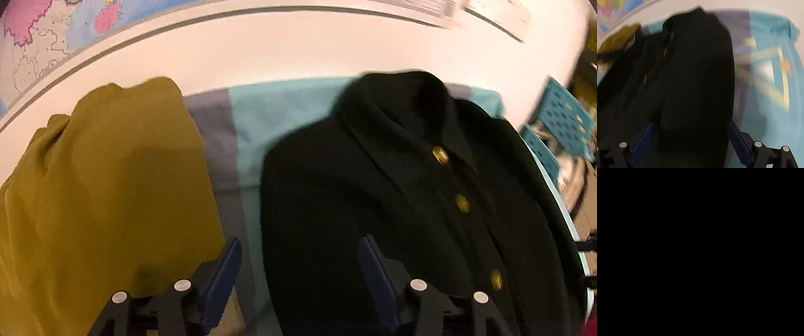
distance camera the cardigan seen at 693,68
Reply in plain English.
It's roughly 147 millimetres from the lens.
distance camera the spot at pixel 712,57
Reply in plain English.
It's roughly 155 millimetres from the lens.
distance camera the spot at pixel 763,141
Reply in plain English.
It's roughly 107 millimetres from the lens.
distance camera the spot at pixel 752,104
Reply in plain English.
It's roughly 138 millimetres from the lens.
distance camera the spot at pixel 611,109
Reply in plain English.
It's roughly 186 millimetres from the lens.
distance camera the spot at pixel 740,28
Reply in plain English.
It's roughly 263 millimetres from the lens.
